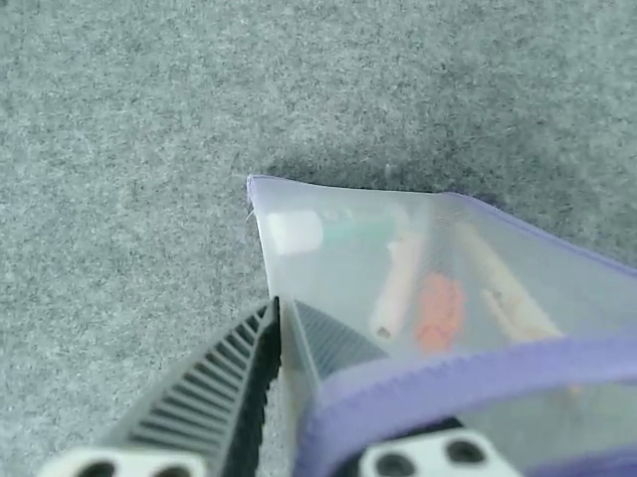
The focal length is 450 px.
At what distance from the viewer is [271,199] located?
10.27 inches

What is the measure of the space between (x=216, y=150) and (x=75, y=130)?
93 millimetres

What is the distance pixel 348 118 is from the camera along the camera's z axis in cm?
28.1

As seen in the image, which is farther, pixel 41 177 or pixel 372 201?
pixel 41 177

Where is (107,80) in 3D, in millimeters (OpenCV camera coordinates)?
(-135, -103, 291)

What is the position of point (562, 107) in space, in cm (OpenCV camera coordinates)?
(14.9, -8.1, 27.5)

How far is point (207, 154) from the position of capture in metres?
0.284

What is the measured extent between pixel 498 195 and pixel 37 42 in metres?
0.312

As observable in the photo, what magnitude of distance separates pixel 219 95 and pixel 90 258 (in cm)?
13.1

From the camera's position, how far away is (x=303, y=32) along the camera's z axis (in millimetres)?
287

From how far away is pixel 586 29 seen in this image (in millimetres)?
278

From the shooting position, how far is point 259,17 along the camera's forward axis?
0.948 feet

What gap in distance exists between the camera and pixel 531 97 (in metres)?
0.276

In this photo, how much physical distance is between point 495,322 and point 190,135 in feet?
0.687

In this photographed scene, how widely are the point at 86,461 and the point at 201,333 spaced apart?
21.1cm

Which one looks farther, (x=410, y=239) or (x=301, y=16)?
(x=301, y=16)

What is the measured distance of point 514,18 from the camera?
28.1 cm

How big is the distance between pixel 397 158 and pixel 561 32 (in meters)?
0.128

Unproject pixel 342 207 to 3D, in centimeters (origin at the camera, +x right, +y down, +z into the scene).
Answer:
(1.4, -1.9, 25.4)

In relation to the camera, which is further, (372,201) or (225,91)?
(225,91)

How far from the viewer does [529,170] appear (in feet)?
0.897
